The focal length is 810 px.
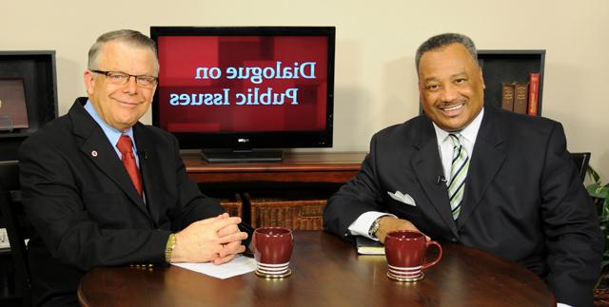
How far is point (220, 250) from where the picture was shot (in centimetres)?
215

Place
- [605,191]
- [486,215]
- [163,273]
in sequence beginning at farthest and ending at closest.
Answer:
[605,191], [486,215], [163,273]

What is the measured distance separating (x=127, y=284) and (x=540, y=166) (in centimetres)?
131

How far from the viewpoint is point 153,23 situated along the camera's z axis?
13.9 ft

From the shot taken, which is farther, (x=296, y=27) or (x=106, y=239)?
(x=296, y=27)

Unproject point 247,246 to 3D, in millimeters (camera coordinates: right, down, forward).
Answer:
(-161, 265, 2314)

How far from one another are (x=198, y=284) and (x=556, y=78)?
3334mm

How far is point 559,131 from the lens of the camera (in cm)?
258

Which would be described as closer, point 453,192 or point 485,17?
point 453,192

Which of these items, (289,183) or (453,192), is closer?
(453,192)

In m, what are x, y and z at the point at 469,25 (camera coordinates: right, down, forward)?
(0.93, -0.72, 4.56)

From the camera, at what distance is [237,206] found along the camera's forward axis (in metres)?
3.99

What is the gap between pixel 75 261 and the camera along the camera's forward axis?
214 centimetres

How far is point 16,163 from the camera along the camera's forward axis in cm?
249

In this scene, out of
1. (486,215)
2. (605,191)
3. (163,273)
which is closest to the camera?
(163,273)

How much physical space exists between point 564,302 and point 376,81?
7.70 ft

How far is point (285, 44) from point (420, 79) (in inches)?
58.3

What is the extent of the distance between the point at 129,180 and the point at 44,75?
189cm

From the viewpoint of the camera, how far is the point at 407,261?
1973 mm

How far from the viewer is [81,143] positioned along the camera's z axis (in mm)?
2395

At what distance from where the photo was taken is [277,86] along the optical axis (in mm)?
4133

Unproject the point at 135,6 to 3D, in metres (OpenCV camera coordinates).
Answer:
(-0.88, -0.77, 4.23)

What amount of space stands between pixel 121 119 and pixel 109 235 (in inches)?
18.5
